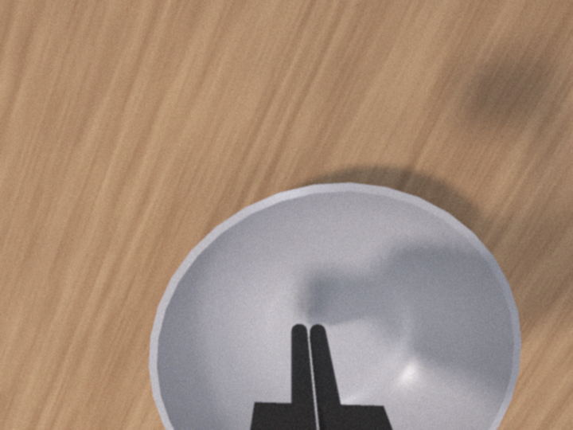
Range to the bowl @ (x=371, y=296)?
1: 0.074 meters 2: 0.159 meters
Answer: 2: 0.159 meters
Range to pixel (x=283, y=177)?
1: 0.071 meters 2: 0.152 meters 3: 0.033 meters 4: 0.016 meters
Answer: 2: 0.152 meters
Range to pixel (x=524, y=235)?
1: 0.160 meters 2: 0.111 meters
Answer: 1: 0.160 meters
